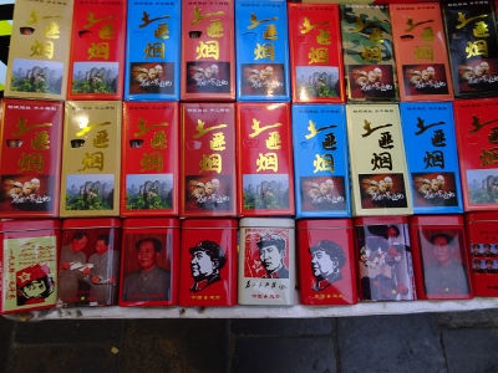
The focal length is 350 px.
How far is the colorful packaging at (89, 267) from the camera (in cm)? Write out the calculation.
Opposite edges: (91, 218), (87, 305)
True size: about 9.9 cm
Size in the image = sqrt((91 - 87)^2 + (305 - 218)^2) = 87 px
Distance = focal length * true size / size in the image = 350 * 9.9 / 87 = 39.8 cm
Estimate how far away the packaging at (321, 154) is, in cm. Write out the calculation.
Opposite edges: (318, 104), (323, 217)
True size: about 13.5 cm
Size in the image = sqrt((323 - 318)^2 + (217 - 104)^2) = 113 px
Distance = focal length * true size / size in the image = 350 * 13.5 / 113 = 41.8 cm
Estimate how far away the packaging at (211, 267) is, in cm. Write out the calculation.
Opposite edges: (208, 218), (208, 306)
True size: about 10.1 cm
Size in the image = 306 - 218 = 88 px
Distance = focal length * true size / size in the image = 350 * 10.1 / 88 = 40.2 cm
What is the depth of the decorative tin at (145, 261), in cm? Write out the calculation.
Opposite edges: (151, 217), (148, 305)
True size: about 10.0 cm
Size in the image = sqrt((151 - 148)^2 + (305 - 217)^2) = 88 px
Distance = focal length * true size / size in the image = 350 * 10.0 / 88 = 39.8 cm
